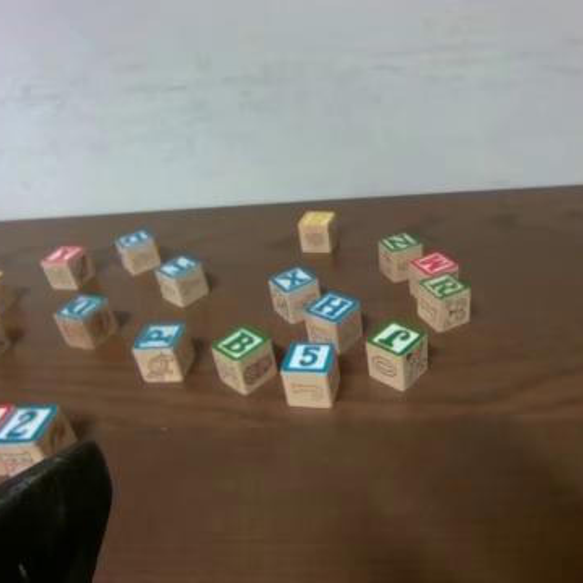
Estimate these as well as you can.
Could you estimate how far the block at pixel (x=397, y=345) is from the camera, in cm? 33.7
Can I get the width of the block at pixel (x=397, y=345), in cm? 3.8
